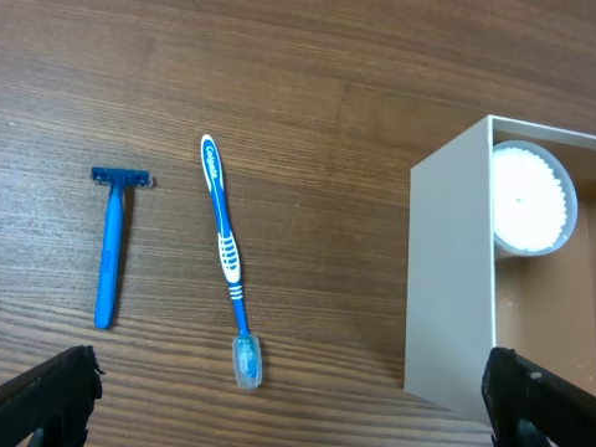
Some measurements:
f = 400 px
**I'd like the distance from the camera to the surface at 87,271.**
27.9 centimetres

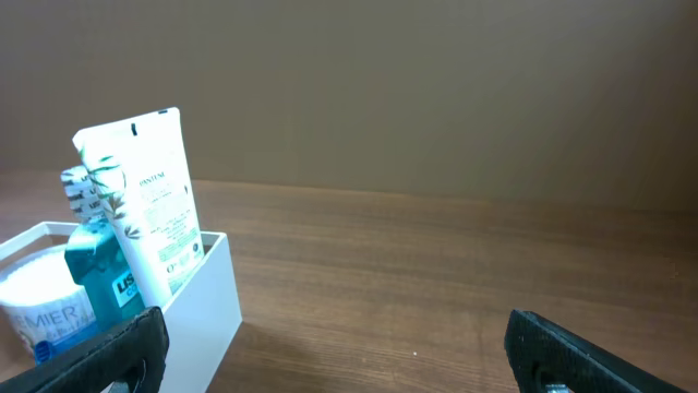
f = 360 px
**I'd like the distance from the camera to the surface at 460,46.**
51.3 centimetres

